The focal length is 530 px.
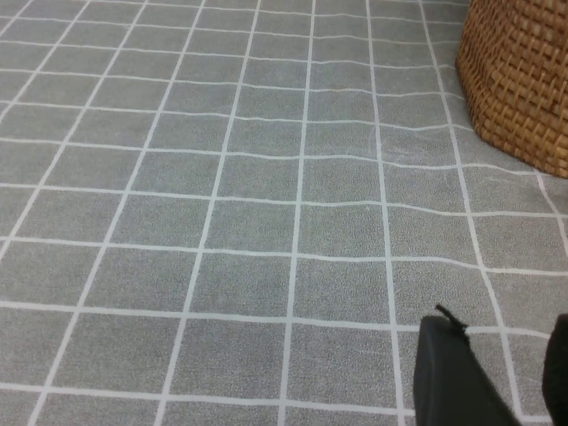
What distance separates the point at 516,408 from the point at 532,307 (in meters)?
0.056

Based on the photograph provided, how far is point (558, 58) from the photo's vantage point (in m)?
0.285

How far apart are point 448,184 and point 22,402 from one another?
0.787 feet

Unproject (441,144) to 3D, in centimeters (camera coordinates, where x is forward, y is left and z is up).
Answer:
(34.0, -10.1, 4.4)

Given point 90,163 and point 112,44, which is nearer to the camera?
point 90,163

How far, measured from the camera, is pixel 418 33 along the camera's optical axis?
455mm

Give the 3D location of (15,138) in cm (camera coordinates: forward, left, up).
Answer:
(34.4, 16.9, 4.7)

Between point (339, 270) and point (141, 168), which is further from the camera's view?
point (141, 168)

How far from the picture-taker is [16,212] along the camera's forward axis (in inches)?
11.58

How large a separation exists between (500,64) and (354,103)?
0.100 metres

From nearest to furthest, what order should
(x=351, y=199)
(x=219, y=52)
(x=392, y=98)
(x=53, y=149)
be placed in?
(x=351, y=199)
(x=53, y=149)
(x=392, y=98)
(x=219, y=52)

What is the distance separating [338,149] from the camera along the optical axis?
336mm

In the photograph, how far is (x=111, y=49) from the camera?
428 mm

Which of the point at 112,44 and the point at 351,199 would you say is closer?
the point at 351,199

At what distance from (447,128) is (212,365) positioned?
0.223m

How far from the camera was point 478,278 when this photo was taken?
0.847 feet

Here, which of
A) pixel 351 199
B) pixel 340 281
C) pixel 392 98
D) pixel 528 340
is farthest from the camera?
pixel 392 98

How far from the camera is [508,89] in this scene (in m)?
0.315

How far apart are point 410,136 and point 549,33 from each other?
0.097m

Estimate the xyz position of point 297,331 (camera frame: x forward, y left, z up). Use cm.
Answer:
(23.7, -0.6, -5.3)

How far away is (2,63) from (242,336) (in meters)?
0.311

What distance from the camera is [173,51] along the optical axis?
428 mm

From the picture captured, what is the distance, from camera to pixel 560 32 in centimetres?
28.0
